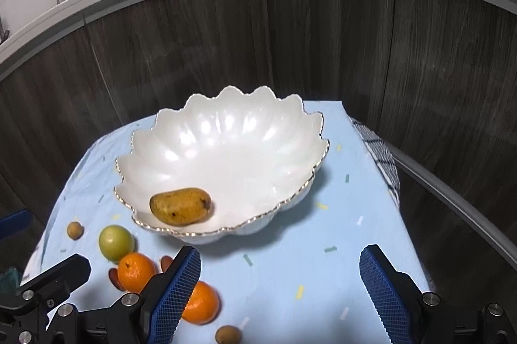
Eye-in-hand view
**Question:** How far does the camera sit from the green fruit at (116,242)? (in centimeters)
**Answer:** approximately 24.0 cm

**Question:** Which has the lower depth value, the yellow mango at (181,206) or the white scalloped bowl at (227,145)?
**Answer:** the yellow mango

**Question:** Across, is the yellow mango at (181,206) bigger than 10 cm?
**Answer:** no

